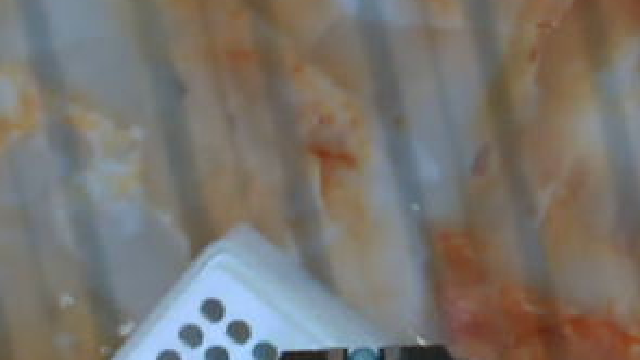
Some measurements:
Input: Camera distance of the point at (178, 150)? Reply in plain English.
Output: In camera coordinates, the point at (178, 150) has a depth of 0.36 m.
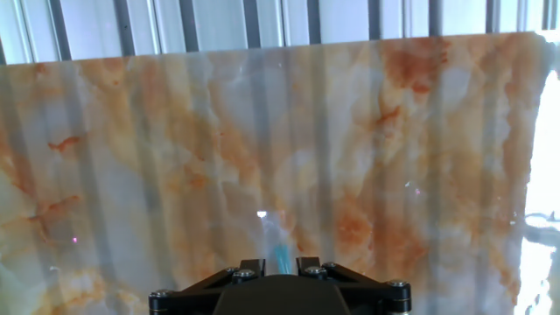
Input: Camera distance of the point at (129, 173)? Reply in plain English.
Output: In camera coordinates, the point at (129, 173) has a depth of 0.27 m.
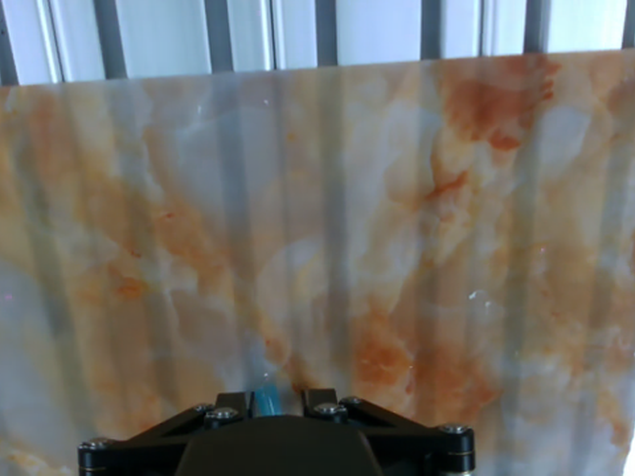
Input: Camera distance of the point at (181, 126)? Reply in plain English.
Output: In camera coordinates, the point at (181, 126) has a depth of 0.23 m.
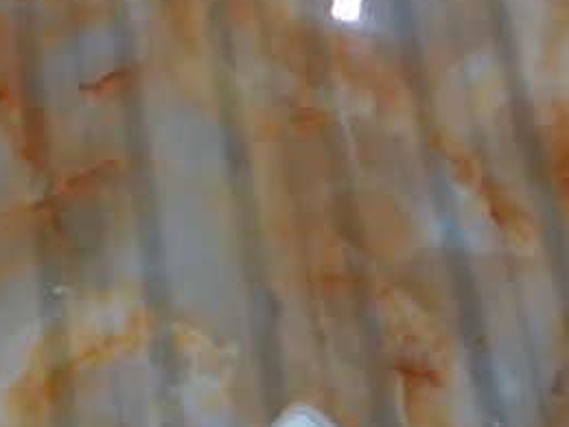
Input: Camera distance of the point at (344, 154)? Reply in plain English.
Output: In camera coordinates, the point at (344, 154) has a depth of 0.41 m.
